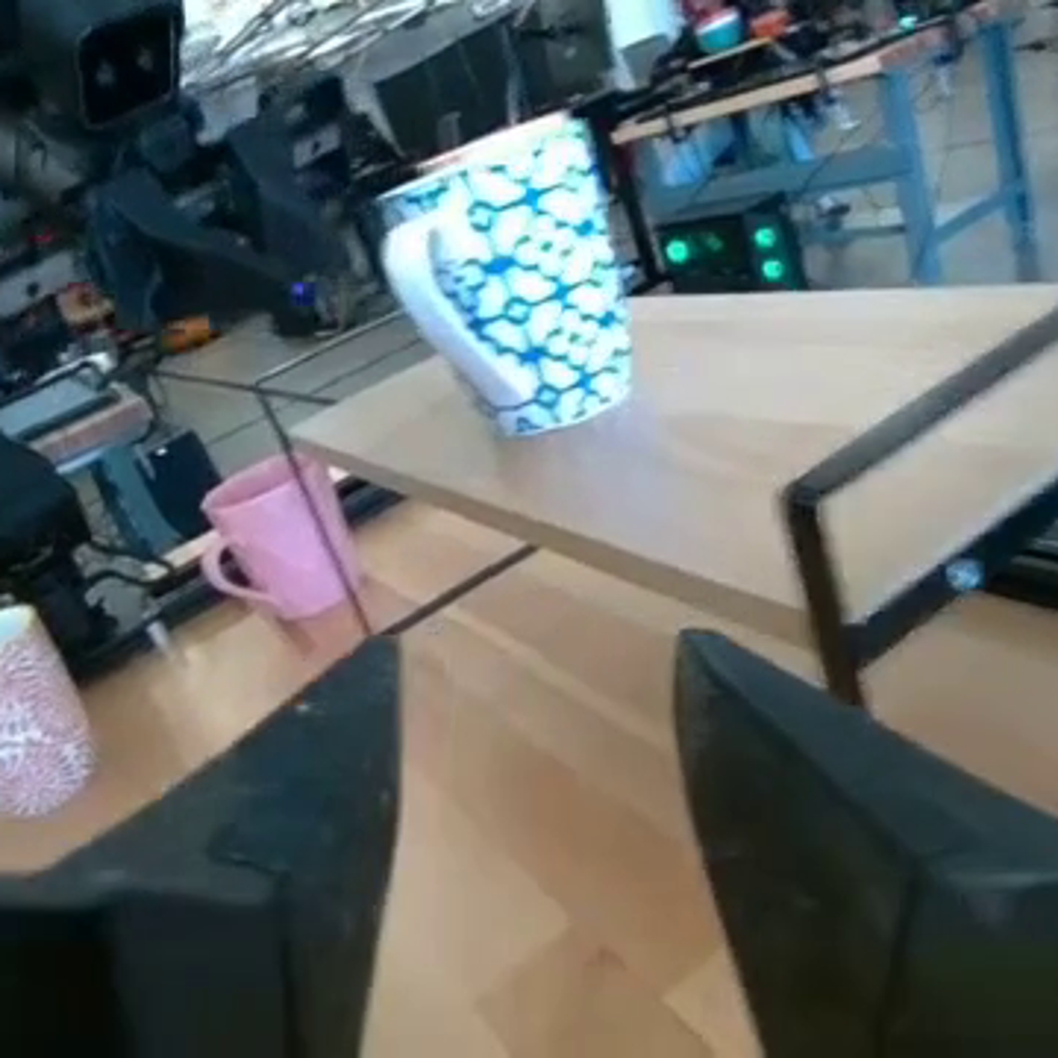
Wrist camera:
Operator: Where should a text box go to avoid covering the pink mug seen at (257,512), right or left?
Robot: right
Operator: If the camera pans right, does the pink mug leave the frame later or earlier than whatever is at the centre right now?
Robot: earlier
